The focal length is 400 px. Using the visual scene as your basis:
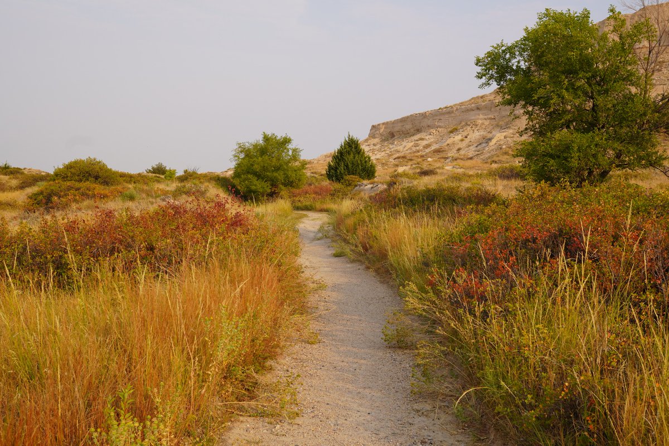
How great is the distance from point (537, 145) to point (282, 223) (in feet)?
23.7

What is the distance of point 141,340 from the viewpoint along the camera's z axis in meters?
2.68

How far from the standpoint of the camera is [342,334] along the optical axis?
4.73 meters

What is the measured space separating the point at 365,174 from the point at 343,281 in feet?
81.9

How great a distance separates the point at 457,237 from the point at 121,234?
464 cm

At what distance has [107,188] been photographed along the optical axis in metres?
20.9

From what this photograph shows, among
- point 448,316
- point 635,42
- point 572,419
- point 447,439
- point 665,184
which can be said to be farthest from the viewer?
point 665,184

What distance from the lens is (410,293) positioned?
4625 millimetres

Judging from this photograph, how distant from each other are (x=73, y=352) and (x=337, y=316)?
11.1 feet

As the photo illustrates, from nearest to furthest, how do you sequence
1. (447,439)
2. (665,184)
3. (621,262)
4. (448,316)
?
(447,439) → (621,262) → (448,316) → (665,184)

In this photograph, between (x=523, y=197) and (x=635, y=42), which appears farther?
(x=635, y=42)

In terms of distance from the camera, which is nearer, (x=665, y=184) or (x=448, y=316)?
(x=448, y=316)

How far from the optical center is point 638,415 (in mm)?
1954

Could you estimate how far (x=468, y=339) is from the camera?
340cm

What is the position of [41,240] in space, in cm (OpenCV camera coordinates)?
(-387, 23, 535)

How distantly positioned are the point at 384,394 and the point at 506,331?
1.10 m

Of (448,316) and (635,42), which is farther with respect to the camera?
(635,42)

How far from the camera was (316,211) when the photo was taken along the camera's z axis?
20.6m

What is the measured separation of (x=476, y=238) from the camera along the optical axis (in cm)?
517

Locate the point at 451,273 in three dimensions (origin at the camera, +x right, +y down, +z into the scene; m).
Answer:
(1.48, 0.64, 5.15)

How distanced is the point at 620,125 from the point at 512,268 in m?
9.48

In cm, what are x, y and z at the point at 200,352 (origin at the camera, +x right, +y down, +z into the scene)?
(-96, 93, 291)

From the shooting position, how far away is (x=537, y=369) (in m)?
2.55
